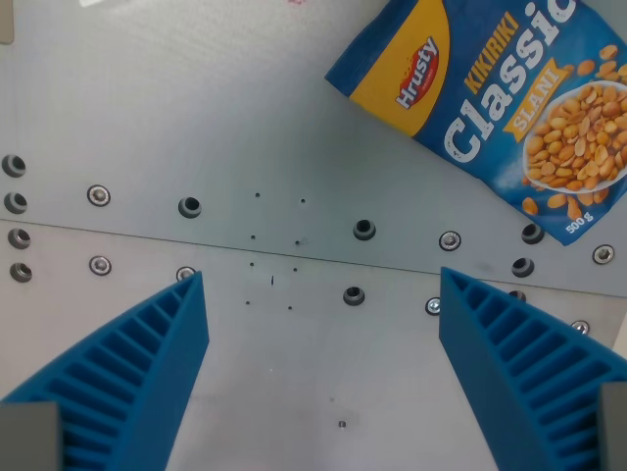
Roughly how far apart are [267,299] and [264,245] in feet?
0.16

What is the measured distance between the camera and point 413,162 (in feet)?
1.51

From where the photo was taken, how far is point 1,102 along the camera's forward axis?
43.9 cm

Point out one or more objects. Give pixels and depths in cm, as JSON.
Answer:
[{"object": "grey metal table plate", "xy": [196, 108], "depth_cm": 44.1}]

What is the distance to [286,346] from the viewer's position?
0.52m

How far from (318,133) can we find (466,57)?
118mm

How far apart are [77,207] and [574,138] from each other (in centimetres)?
37.6

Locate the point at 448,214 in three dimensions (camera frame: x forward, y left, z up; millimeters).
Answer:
(476, -107, 28)

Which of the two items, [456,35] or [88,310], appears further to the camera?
[88,310]

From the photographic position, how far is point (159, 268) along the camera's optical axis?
49.3 centimetres

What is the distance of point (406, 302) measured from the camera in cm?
50.8

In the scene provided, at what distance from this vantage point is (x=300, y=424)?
0.56 meters

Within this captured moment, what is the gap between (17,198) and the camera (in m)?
0.47

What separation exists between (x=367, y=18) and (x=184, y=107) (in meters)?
0.15

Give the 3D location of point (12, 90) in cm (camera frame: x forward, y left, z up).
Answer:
(43.6, 22.0, 11.5)

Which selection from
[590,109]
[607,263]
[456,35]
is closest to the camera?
[456,35]

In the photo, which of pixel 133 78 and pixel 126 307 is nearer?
pixel 133 78

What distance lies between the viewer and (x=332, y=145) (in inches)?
17.83
